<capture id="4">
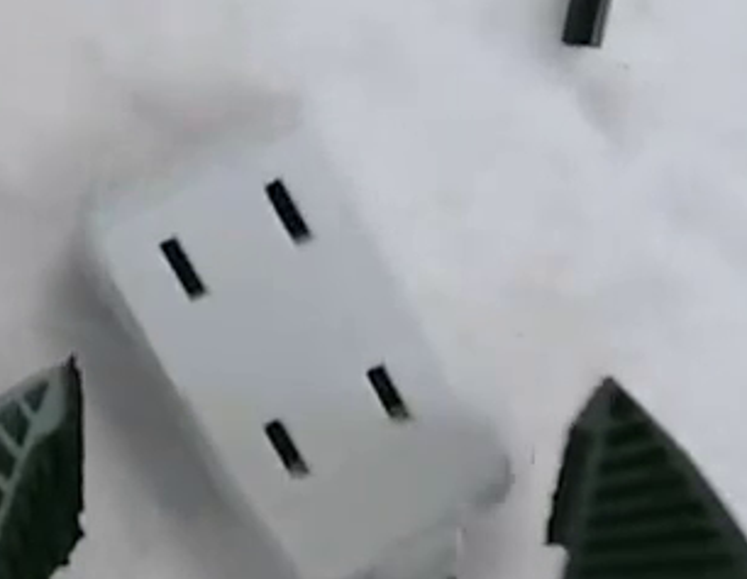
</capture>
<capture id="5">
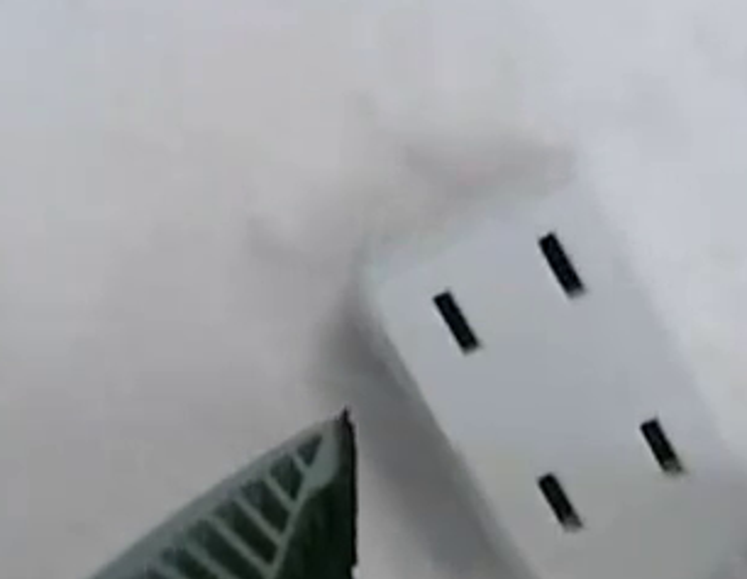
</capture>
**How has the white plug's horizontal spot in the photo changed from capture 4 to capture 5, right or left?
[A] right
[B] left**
A

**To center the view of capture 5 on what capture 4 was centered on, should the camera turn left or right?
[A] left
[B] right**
B

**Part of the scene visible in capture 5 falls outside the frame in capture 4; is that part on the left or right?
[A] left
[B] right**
A

